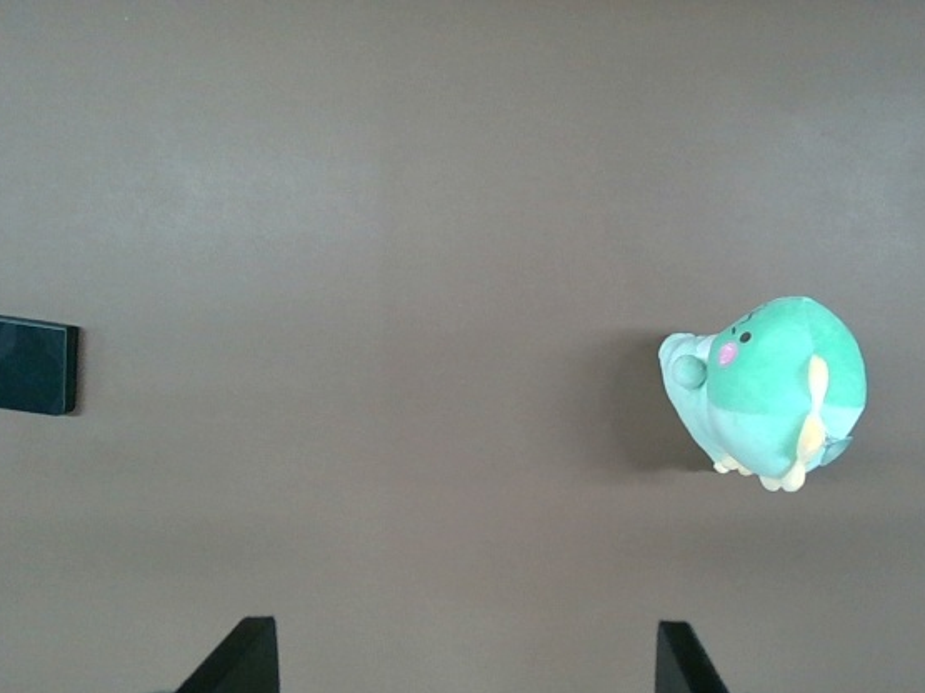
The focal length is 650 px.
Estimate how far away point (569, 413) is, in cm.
59.9
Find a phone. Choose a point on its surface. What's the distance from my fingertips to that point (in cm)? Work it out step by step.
Where the fingertips would meet: pixel (473, 637), depth: about 16.4 cm
Phone: pixel (34, 365), depth: about 57.5 cm
Ahead = object depth - fingertip depth = 57.5 - 16.4 = 41.1 cm
Right of the fingertips: about -42.3 cm
Down from the fingertips: about -9.3 cm
Total distance = sqrt(ahead^2 + right^2 + down^2) = sqrt(41.1^2 + (-42.3)^2 + (-9.3)^2) = 59.7 cm
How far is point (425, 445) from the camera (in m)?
0.60
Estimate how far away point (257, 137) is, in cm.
56.1
